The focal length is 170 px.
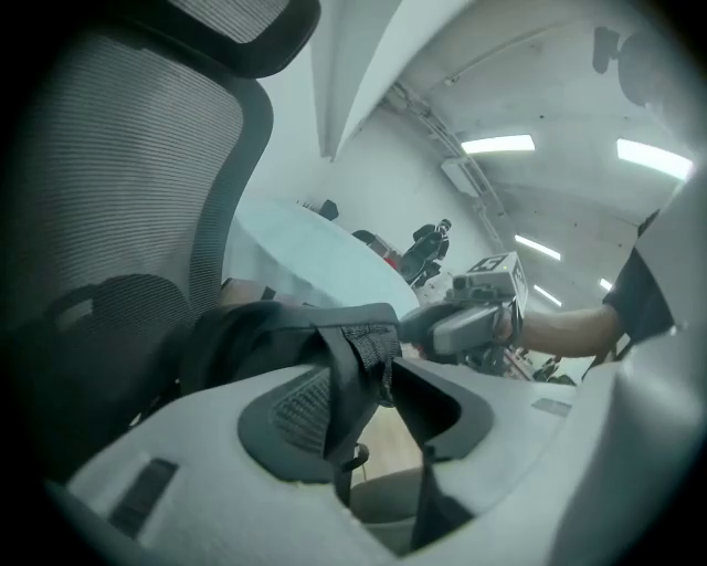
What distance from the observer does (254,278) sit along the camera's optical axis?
357 mm

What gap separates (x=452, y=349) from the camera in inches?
4.84

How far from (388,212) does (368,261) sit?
3006 millimetres

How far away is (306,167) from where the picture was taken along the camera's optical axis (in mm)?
1581

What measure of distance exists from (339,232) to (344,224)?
2.53 metres

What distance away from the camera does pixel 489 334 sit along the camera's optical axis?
14.0 cm

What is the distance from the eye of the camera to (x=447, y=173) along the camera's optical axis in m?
3.02

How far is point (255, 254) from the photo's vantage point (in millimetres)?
349

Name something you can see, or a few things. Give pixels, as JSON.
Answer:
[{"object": "black webbing strap", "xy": [351, 364]}]

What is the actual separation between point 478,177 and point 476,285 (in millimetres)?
4039

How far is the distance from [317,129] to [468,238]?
4.43m

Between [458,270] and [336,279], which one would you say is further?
[458,270]

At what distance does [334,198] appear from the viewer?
313.9 centimetres

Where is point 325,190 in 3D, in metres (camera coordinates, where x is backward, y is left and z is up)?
(-3.040, 0.605, 1.810)

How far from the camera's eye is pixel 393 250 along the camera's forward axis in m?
3.14

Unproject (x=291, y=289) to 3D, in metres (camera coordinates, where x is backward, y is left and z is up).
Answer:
(-0.358, 0.145, -0.016)

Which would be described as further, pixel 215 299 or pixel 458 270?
pixel 458 270

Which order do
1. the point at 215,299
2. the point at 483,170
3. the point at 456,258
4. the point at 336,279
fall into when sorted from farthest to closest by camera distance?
the point at 456,258
the point at 483,170
the point at 336,279
the point at 215,299
